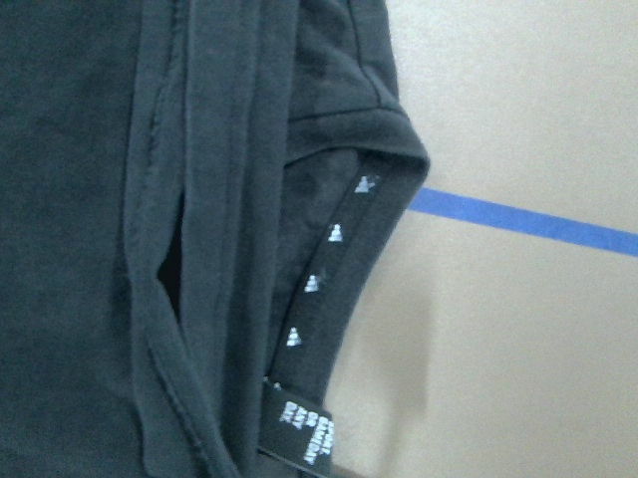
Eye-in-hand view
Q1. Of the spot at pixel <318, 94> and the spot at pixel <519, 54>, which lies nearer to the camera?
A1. The spot at pixel <318, 94>.

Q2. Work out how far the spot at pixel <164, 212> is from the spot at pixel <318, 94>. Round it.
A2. About 0.07 m.

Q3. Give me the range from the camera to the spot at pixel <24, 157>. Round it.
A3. About 0.14 m.

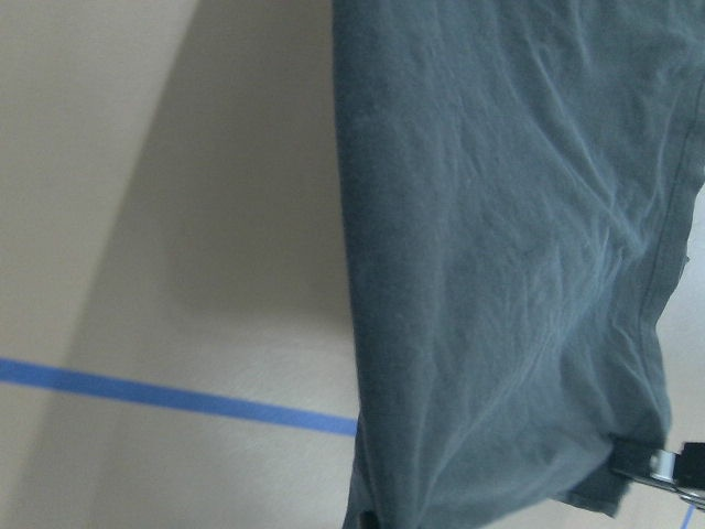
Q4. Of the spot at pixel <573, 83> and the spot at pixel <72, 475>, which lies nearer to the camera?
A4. The spot at pixel <72, 475>.

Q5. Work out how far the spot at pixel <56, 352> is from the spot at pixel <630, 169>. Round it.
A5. About 0.35 m.

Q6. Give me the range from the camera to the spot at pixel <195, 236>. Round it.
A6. About 0.23 m.

